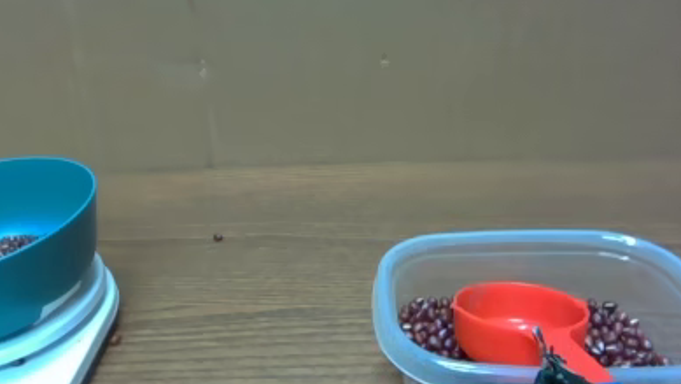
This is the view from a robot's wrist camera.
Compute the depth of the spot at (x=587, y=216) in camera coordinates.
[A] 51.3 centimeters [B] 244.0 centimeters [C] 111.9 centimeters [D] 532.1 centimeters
A
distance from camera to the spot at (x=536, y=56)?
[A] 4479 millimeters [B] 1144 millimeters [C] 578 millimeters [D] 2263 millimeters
C
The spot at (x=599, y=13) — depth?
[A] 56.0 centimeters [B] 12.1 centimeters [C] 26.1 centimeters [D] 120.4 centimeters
A
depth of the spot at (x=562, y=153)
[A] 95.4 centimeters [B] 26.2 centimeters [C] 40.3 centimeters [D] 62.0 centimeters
D
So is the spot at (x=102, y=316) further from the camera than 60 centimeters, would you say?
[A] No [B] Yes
A
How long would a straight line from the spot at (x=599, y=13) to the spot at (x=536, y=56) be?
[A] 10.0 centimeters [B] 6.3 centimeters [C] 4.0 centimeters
B
